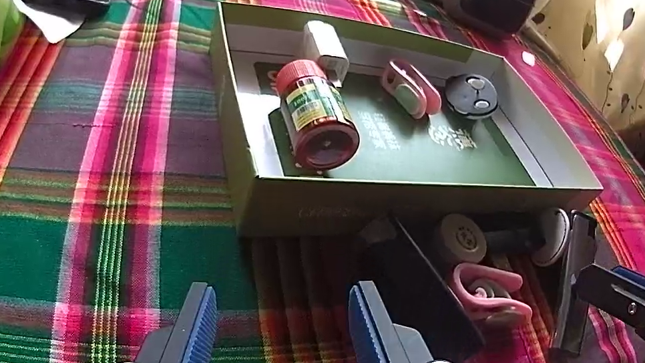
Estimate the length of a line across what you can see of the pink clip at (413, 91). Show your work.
Real size ≈ 4.7 cm
Endpoints: (387, 64), (435, 114)
Apparent size = √((435 - 387)² + (114 - 64)²) = 69 px
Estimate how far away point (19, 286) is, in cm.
12.8
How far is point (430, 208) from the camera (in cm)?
17.8
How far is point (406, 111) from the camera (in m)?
0.262
